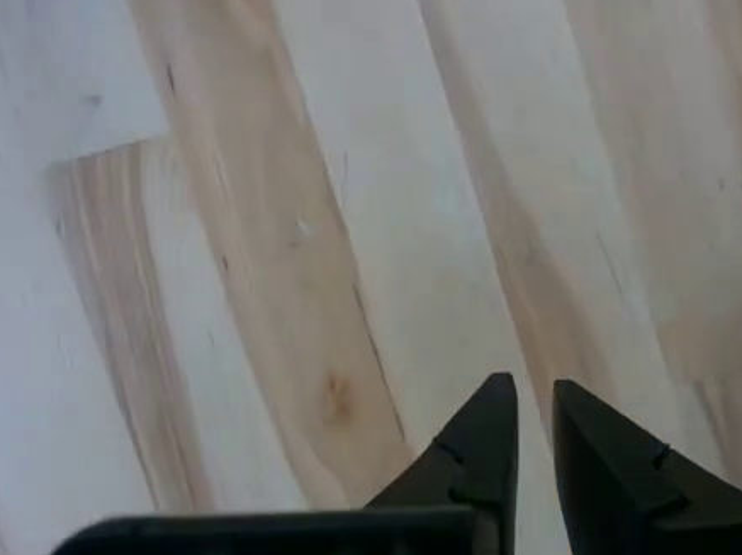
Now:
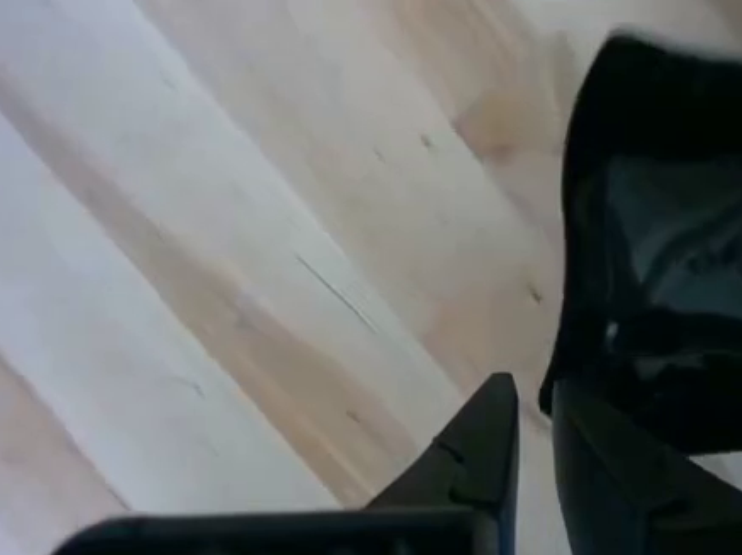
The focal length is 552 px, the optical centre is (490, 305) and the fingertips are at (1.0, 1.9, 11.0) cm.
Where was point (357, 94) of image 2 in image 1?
[687, 129]
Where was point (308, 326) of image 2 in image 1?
[579, 283]
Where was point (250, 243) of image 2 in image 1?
[564, 204]
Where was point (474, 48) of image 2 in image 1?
out of view
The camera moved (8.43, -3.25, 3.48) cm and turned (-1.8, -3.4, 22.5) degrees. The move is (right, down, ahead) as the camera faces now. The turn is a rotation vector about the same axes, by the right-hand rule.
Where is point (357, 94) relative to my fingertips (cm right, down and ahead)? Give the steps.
In image 1: (687, 129)
Lens distortion: small
Without the rotation = (687, 129) rotated by (1.8, 3.4, -22.5) degrees = (637, 36)
Disparity in x = 637 - 357 = 280 px
Pixels from centre = 637 - 490 = 147 px
Depth = (focal length · move right - pixels from centre · move ahead) / disparity = (552 · 8.43 - 147 · 3.48) / 280 = (4653.36 - 511.56) / 280 = 4141.8 / 280 = 14.8 cm
Right of the camera = (x - centre x) · depth / focal length = (357 - 490) · 14.8 / 552 = -3.6 cm
Down from the camera = (y - centre y) · depth / focal length = (94 - 305) · 14.8 / 552 = -5.7 cm
From the fingertips = (right, down, depth) - fingertips = (-3.6, -5.7, 14.8) - (1.0, 1.9, 11.0) = (-4.6, -7.6, 3.8) cm
Between the fingers? no
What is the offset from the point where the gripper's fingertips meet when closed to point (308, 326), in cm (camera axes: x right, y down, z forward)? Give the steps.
In image 1: (579, 283)
Lens distortion: small
Without the rotation = (579, 283) rotated by (1.8, 3.4, -22.5) degrees = (594, 226)
Disparity in x = 594 - 308 = 286 px
Pixels from centre = 594 - 490 = 104 px
Depth = (focal length · move right - pixels from centre · move ahead) / disparity = (552 · 8.43 - 104 · 3.48) / 286 = (4653.36 - 361.92) / 286 = 4291.44 / 286 = 15.0 cm
Right of the camera = (x - centre x) · depth / focal length = (308 - 490) · 15.0 / 552 = -4.9 cm
Down from the camera = (y - centre y) · depth / focal length = (326 - 305) · 15.0 / 552 = 0.6 cm
From the fingertips = (right, down, depth) - fingertips = (-4.9, 0.6, 15.0) - (1.0, 1.9, 11.0) = (-5.9, -1.3, 4.0) cm
Between the fingers? no
